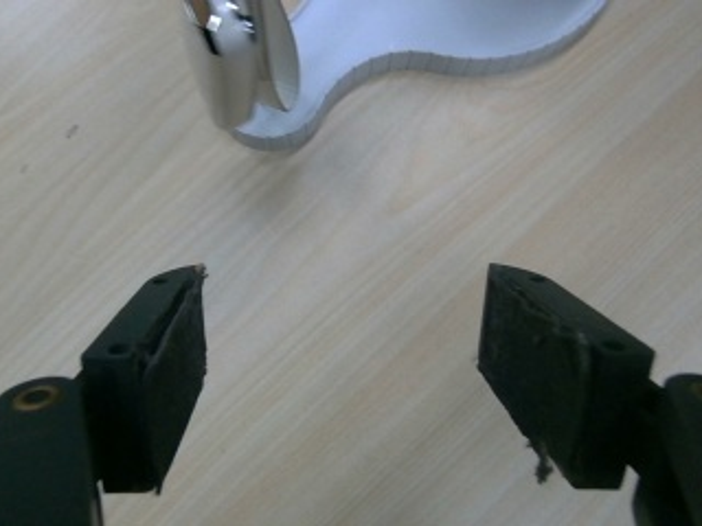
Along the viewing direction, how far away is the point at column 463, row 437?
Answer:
approx. 0.227 m
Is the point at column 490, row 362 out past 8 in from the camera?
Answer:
nope
